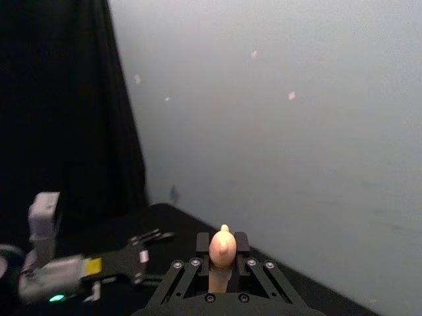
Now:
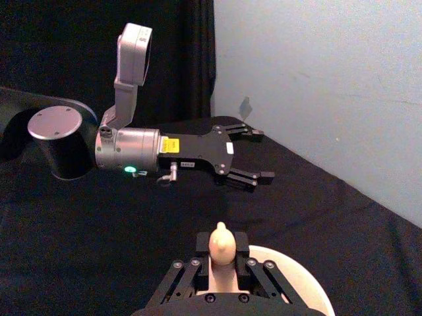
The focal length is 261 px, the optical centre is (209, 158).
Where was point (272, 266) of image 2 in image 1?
on the gripper
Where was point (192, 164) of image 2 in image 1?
[113, 278]
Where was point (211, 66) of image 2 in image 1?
[140, 160]
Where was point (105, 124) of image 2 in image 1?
[27, 268]
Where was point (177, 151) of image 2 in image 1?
[99, 270]
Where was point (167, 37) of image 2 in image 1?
[95, 143]
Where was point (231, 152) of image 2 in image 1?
[146, 259]
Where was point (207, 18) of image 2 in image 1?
[129, 122]
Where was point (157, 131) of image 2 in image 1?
[78, 257]
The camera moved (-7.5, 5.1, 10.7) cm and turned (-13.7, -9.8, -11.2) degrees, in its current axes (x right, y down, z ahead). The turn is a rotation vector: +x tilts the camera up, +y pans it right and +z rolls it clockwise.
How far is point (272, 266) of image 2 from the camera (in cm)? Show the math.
Same point in image 1: it moves with the camera, so can't triangulate
Depth by eye ≈ 13.4 cm
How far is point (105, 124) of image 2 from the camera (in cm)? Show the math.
Same point in image 1: (27, 268)
Lens distortion: small
Corrected for the turn = (27, 268) rotated by (13.7, 9.8, 11.2) degrees = (84, 166)
Parallax in y = 166 - 124 = 42 px
Pixels from centre = 166 - 158 = 8 px
Depth = (focal length * move down - pixels from centre * move ahead) / parallax = (261 * 5.1 - 8 * 10.7) / 42 = (1331.1 - 85.6) / 42 = 1245.5 / 42 = 29.7 cm
